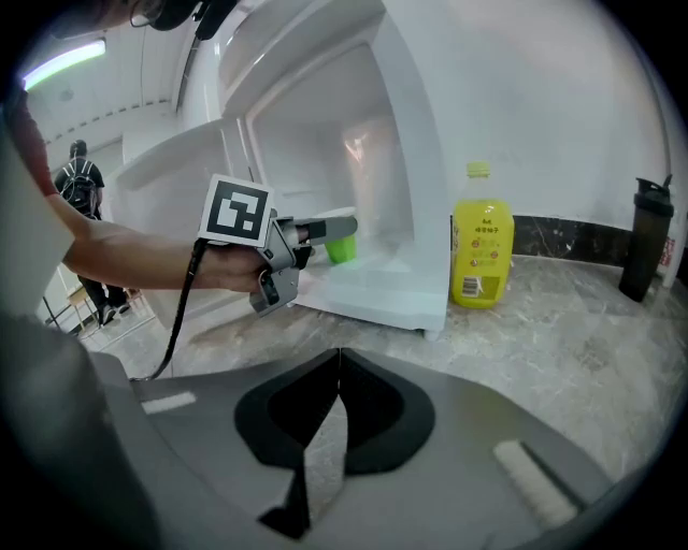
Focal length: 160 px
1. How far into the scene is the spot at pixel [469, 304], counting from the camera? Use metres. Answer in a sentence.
The estimated depth of the spot at pixel [469, 304] from the camera is 0.205 m.
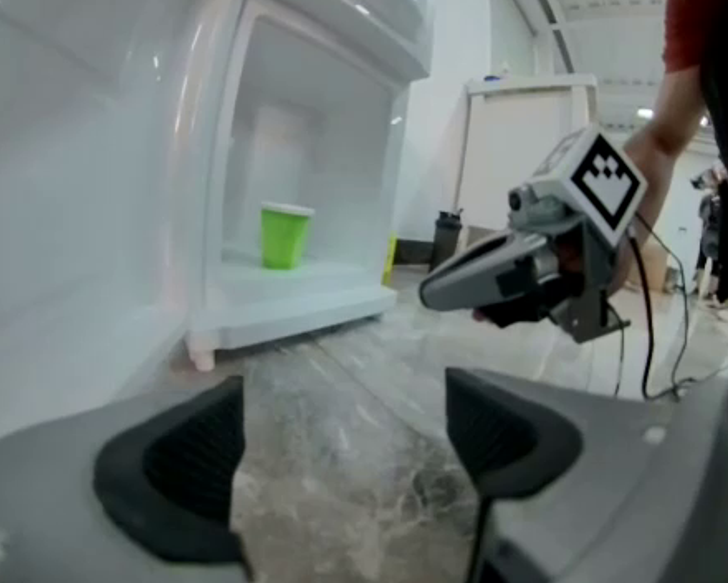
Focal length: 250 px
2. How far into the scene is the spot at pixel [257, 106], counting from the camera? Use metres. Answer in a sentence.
The estimated depth of the spot at pixel [257, 106] from the camera is 0.307 m.
